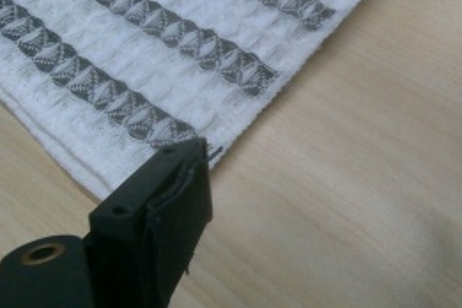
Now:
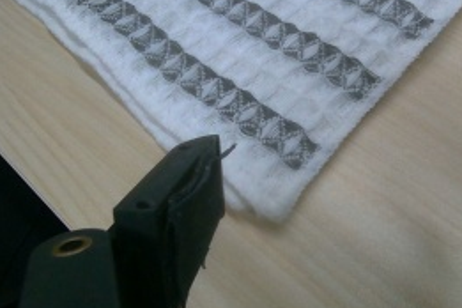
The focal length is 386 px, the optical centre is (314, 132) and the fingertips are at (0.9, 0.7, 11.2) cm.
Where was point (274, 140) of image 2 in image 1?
[165, 142]
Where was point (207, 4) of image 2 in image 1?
[107, 4]
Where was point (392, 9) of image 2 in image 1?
[293, 2]
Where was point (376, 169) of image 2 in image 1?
[272, 166]
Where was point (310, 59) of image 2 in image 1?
[207, 56]
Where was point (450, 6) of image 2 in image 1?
out of view
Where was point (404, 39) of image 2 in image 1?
[304, 32]
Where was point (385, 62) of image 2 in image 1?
[283, 56]
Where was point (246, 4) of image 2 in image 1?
[146, 2]
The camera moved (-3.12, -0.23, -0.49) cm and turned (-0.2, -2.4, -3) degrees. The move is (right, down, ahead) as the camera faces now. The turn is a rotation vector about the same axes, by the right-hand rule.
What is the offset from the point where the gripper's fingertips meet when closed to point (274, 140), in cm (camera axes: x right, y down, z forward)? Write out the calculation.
Same point in image 1: (165, 142)
Lens distortion: small
Corrected for the turn = (165, 142) rotated by (0.2, 2.4, 3) degrees = (183, 133)
Disparity in x = 183 - 274 = -91 px
Pixels from centre = 183 - 314 = -131 px
Depth = (focal length × move right - pixels from centre × move ahead) / disparity = (386 × (-3.12) - (-131) × (-0.49)) / (-91) = (-1204.32 - 64.19) / (-91) = -1268.51 / (-91) = 13.9 cm
Right of the camera = (x - centre x) × depth / focal length = (274 - 314) × 13.9 / 386 = -1.4 cm
Down from the camera = (y - centre y) × depth / focal length = (140 - 132) × 13.9 / 386 = 0.3 cm
From the fingertips = (right, down, depth) - fingertips = (-1.4, 0.3, 13.9) - (0.9, 0.7, 11.2) = (-2.3, -0.4, 2.7) cm
Would the fingertips close on that exact spot? no
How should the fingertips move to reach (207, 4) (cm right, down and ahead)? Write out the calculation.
Same point in image 1: (107, 4)
Lens distortion: small
Corrected for the turn = (107, 4) rotated by (0.2, 2.4, 3) degrees = (134, -5)
Disparity in x = 134 - 207 = -73 px
Pixels from centre = 134 - 314 = -180 px
Depth = (focal length × move right - pixels from centre × move ahead) / disparity = (386 × (-3.12) - (-180) × (-0.49)) / (-73) = (-1204.32 - 88.2) / (-73) = -1292.52 / (-73) = 17.7 cm
Right of the camera = (x - centre x) × depth / focal length = (207 - 314) × 17.7 / 386 = -4.9 cm
Down from the camera = (y - centre y) × depth / focal length = (4 - 132) × 17.7 / 386 = -5.9 cm
From the fingertips = (right, down, depth) - fingertips = (-4.9, -5.9, 17.7) - (0.9, 0.7, 11.2) = (-5.8, -6.6, 6.5) cm
Would the fingertips close on that exact spot? no
